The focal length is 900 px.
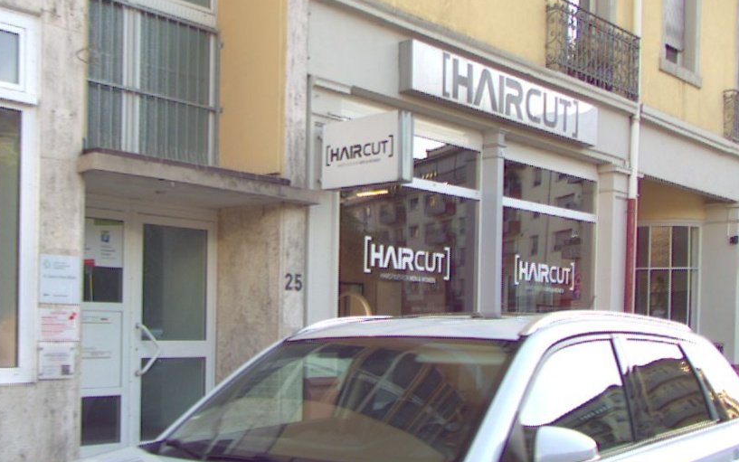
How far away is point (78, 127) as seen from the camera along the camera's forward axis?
6600 mm

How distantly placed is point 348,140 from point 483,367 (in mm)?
5347

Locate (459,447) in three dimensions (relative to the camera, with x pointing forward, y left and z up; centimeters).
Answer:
(494, -48, -113)

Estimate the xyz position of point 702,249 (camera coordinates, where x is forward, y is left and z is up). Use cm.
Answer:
(1753, -581, -39)

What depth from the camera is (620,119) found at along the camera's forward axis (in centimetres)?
1344

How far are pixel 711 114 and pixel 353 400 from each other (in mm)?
13091

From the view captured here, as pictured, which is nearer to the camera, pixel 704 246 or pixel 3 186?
pixel 3 186

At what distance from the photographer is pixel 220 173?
7.42 m

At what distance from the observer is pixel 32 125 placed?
635 cm

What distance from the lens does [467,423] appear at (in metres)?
5.11

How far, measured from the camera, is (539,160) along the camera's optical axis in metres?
12.3

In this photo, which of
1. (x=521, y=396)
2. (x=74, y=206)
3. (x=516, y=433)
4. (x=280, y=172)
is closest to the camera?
(x=521, y=396)

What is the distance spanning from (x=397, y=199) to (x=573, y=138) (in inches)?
210

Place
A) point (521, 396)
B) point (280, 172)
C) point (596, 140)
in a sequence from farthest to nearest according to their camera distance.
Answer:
1. point (596, 140)
2. point (280, 172)
3. point (521, 396)

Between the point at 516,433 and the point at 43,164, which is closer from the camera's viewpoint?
the point at 516,433

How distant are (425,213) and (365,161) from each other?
9222 millimetres

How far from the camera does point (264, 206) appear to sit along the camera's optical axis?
8.44 m

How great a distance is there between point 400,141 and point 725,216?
10890mm

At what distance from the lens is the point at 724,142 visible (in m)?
16.4

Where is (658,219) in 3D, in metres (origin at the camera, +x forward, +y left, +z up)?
(17.22, -4.95, 0.13)

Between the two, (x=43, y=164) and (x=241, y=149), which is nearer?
(x=43, y=164)

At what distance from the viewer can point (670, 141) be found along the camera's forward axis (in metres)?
14.8

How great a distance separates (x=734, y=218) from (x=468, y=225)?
309 inches
